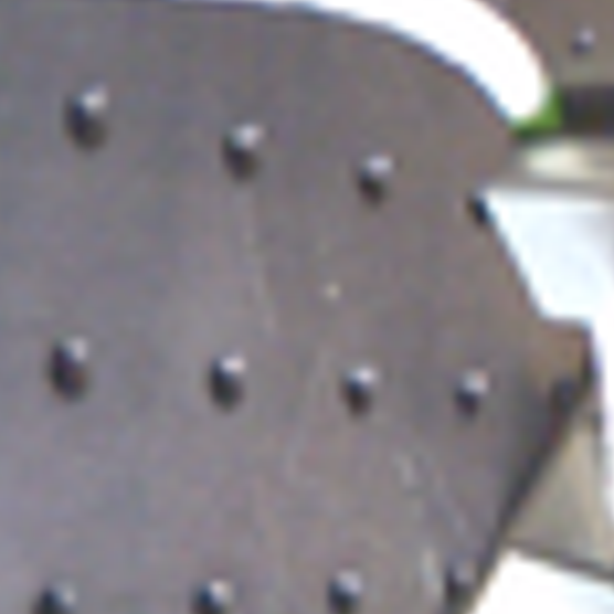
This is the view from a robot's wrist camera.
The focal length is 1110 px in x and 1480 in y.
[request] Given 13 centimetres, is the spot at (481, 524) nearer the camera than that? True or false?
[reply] false
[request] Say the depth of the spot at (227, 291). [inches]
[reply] 6.1
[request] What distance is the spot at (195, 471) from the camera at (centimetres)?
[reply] 15.4
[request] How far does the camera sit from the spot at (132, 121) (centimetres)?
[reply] 14.5
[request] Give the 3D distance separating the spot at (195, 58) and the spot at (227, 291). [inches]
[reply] 1.0
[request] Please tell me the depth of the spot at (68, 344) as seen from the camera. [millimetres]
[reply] 141
